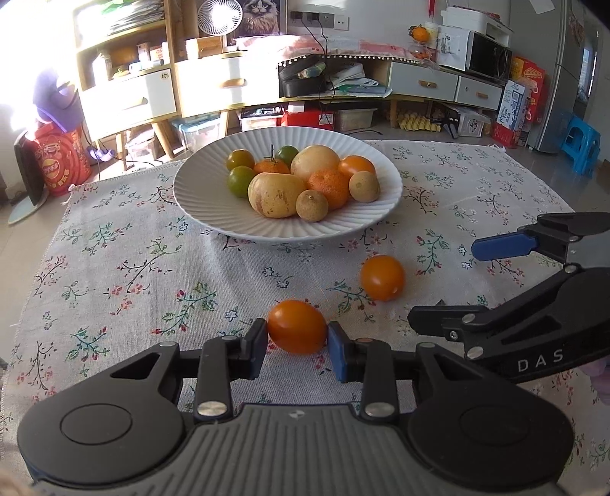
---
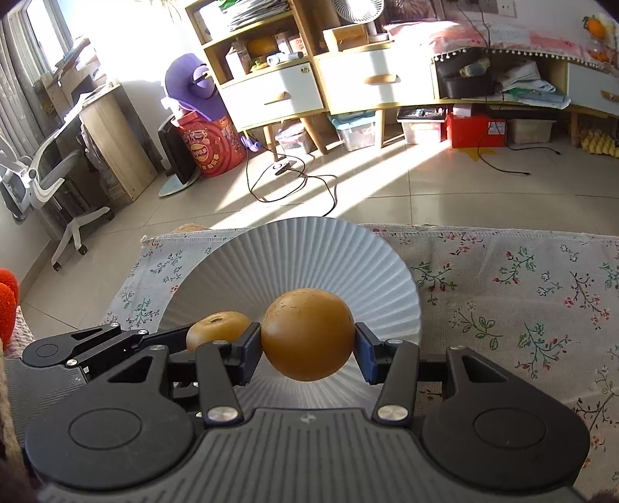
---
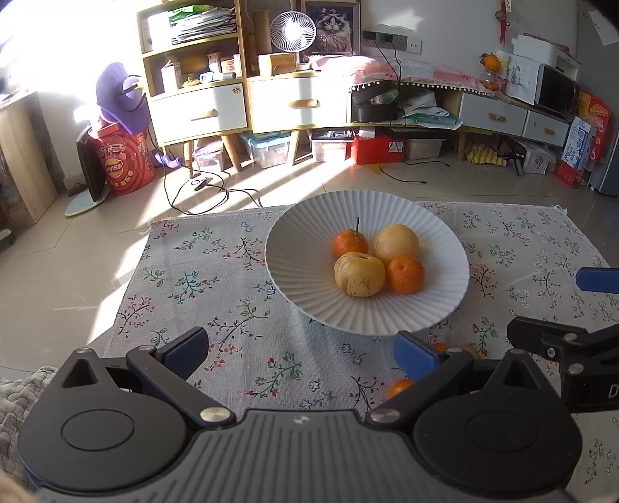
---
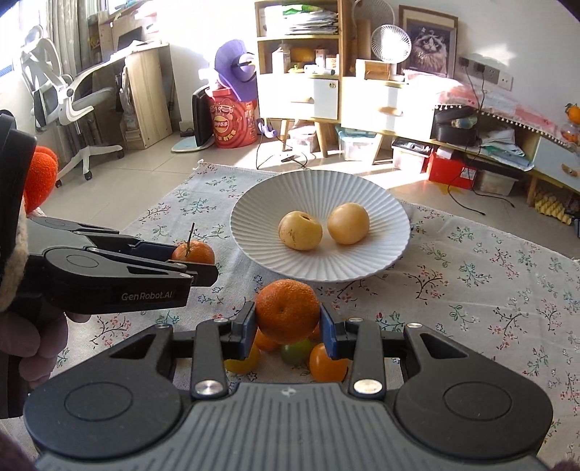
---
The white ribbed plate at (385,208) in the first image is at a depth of 8.2 inches.
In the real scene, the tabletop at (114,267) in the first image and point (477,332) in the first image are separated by 10.2 inches, point to point.
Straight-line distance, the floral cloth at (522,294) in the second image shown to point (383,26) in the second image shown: 42.1 inches.
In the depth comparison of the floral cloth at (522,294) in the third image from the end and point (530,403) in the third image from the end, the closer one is point (530,403) in the third image from the end.
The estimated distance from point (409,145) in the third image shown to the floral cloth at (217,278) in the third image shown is 45.9 inches.
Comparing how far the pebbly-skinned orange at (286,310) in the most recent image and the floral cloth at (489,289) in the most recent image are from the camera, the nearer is the pebbly-skinned orange.
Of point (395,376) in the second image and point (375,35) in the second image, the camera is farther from point (375,35) in the second image.
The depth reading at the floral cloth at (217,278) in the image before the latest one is 11.9 inches.
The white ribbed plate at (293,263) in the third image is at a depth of 11.2 inches.
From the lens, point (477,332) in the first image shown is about 4.1 inches away.
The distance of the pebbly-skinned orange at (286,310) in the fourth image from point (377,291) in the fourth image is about 6.8 inches.
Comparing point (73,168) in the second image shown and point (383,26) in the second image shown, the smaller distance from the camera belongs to point (383,26) in the second image shown.
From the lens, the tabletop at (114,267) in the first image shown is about 8.2 inches away.
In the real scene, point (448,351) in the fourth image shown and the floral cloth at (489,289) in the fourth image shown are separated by 10.5 inches, point to point.
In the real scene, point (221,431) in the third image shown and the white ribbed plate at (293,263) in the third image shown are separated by 9.3 inches, point to point.
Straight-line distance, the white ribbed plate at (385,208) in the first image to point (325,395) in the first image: 5.5 inches.
